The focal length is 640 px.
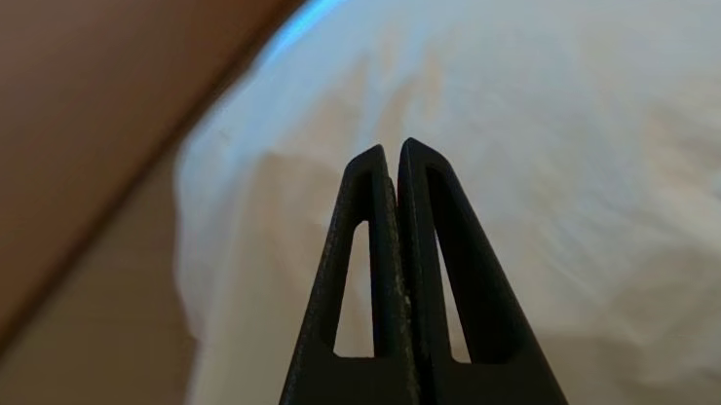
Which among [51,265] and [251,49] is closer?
[51,265]

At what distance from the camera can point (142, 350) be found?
1100 mm

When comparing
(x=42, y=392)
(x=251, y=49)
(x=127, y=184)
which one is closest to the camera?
(x=42, y=392)

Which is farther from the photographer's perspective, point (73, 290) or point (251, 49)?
point (251, 49)

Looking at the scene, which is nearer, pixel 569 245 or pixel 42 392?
pixel 569 245

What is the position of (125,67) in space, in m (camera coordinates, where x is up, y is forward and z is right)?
(0.324, 1.508, -0.565)

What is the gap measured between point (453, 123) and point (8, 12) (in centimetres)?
104.2

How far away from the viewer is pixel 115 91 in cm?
146.4

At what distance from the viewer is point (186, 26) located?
1.806 m

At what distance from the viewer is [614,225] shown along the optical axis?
15.39 inches

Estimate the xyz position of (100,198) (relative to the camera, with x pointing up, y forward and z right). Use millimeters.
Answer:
(10, 1417, -585)

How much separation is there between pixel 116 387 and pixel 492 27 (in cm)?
88.2

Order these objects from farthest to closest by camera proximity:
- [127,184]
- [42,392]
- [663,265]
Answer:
[127,184], [42,392], [663,265]

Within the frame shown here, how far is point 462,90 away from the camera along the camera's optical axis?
42.8 centimetres

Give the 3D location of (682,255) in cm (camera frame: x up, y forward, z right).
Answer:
(-3.1, 38.2, 19.0)

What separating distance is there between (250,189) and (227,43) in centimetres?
175.8

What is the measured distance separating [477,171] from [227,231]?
0.182m

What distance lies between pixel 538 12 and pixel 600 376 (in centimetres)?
25.3

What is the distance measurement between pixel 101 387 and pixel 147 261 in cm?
31.8

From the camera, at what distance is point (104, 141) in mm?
1431

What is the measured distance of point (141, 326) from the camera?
1149mm

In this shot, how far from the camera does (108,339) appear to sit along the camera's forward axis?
44.42 inches

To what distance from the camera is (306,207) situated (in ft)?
1.448
